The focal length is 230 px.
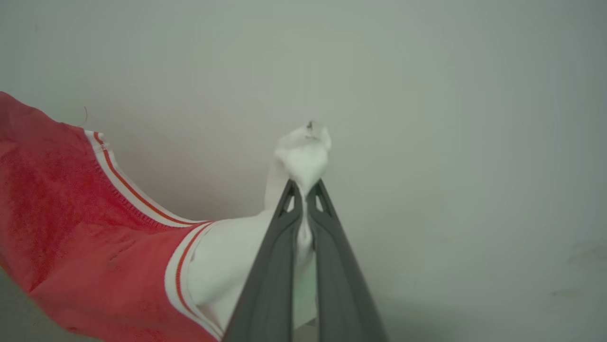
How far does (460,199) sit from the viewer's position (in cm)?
28.0

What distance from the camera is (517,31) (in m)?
0.188

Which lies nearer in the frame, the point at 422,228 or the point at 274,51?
the point at 274,51

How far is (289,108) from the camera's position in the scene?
0.820 feet

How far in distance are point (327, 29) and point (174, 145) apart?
229 mm

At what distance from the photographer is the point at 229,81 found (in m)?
0.243

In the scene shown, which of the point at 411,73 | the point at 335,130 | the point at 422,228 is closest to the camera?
the point at 411,73

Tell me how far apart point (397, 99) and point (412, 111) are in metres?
0.021

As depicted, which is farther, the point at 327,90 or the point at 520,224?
the point at 520,224

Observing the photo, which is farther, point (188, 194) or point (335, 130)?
point (188, 194)

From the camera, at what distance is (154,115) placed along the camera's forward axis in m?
0.276

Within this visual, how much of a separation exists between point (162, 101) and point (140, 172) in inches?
4.99

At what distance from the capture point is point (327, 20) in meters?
0.225

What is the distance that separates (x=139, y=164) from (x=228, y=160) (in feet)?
0.454

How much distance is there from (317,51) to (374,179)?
0.158 m

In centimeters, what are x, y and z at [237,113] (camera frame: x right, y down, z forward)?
(-7.3, -6.2, 26.1)

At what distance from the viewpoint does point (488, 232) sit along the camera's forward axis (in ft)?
0.995

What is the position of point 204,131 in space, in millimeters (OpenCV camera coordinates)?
(-118, -44, 278)

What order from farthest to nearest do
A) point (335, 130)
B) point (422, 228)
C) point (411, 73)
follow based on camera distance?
point (422, 228)
point (335, 130)
point (411, 73)

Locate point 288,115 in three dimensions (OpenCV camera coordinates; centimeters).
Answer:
(-1.5, -5.8, 25.4)

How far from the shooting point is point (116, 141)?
0.305 metres

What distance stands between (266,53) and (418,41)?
140 millimetres

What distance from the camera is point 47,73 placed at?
0.870 feet
